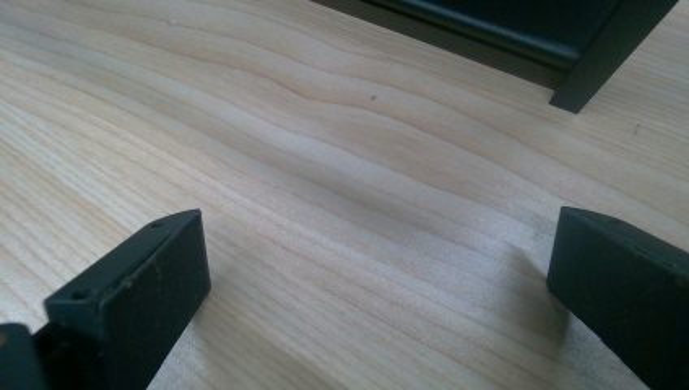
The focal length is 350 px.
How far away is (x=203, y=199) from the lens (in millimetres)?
120

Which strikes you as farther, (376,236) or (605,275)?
(376,236)

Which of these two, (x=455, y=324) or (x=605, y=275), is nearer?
(x=605, y=275)

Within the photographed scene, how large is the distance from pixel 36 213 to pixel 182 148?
51mm

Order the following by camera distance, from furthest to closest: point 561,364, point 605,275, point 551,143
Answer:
1. point 551,143
2. point 561,364
3. point 605,275

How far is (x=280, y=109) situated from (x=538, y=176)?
0.099 meters

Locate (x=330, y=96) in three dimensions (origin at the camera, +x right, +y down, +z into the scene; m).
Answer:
(-0.005, -0.040, 0.142)

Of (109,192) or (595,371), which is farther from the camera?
(109,192)

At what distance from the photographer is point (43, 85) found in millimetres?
145

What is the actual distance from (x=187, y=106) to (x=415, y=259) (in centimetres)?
10.5

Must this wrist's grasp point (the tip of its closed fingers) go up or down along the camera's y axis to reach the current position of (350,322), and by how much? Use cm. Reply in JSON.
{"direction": "down", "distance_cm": 2.8}

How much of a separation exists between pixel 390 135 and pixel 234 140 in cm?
5.8

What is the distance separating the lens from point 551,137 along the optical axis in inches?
5.23

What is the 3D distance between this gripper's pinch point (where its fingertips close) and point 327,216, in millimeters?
15

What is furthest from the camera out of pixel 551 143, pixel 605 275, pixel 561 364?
pixel 551 143

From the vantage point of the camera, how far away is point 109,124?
13.5cm

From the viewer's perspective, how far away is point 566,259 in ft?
0.275

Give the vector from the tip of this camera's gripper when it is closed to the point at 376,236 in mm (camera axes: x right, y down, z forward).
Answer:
(2, 5, 1)

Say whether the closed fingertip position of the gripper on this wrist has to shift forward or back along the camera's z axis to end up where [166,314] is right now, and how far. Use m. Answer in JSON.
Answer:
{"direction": "back", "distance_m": 0.043}

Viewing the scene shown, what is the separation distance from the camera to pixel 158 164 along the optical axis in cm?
12.7

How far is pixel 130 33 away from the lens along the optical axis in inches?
6.29

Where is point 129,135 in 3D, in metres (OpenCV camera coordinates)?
(-0.081, -0.023, 0.133)

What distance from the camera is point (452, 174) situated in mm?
125

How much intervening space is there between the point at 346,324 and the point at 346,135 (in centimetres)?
6.7

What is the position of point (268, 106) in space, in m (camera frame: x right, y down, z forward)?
(-0.029, -0.036, 0.139)

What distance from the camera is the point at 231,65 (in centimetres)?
15.0
